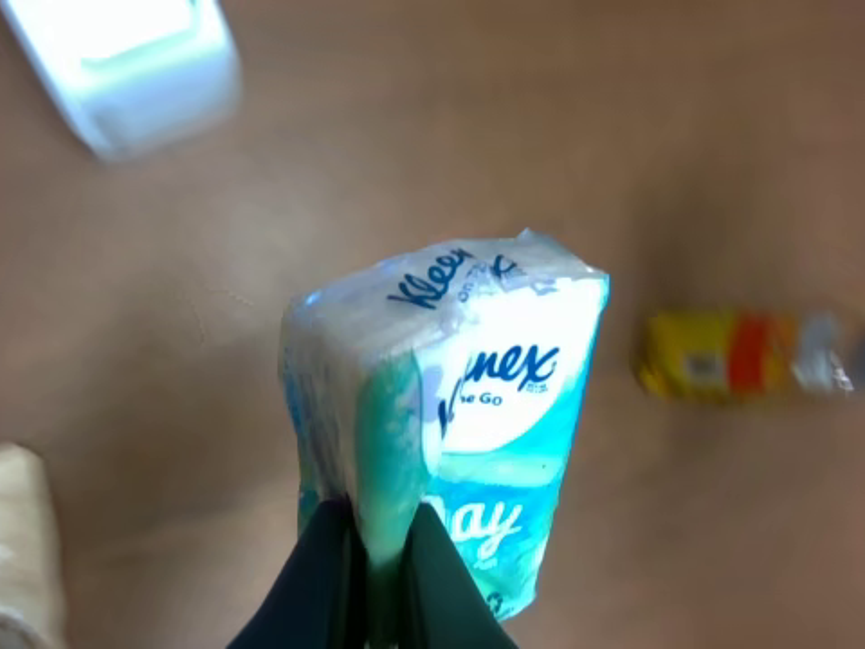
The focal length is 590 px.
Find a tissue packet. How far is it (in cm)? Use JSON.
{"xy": [438, 345], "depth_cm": 7.8}
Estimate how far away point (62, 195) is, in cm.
32.3
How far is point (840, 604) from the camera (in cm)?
45.8
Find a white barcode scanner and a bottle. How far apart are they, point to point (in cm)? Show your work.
White barcode scanner: at (136, 56), depth ~ 27.6 cm
Bottle: at (719, 357), depth ~ 35.4 cm
Gap across the image ~ 35.6 cm
Depth gap = 35.4 - 27.6 = 7.8 cm
Distance = sqrt(gap across the image**2 + depth gap**2) = sqrt(35.6**2 + 7.8**2) = 36.4 cm
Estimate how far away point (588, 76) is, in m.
0.416
